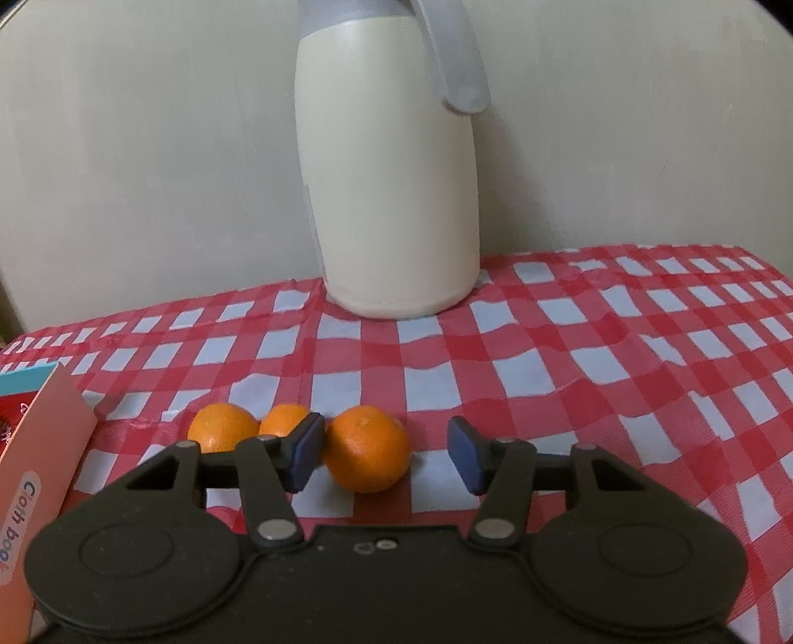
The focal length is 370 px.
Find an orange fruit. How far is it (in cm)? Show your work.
Pixel: (367, 446)
Endpoints: (367, 405), (367, 492)
Apparent size = 492 − 405 = 87 px
Real size ≈ 3.7 cm
Depth = focal length × real size / apparent size = 370 × 3.7 / 87 = 15.7 cm
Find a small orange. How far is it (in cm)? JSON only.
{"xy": [285, 416], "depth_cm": 16.5}
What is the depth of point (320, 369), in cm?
22.6
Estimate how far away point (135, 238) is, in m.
0.357
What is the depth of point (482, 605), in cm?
4.0
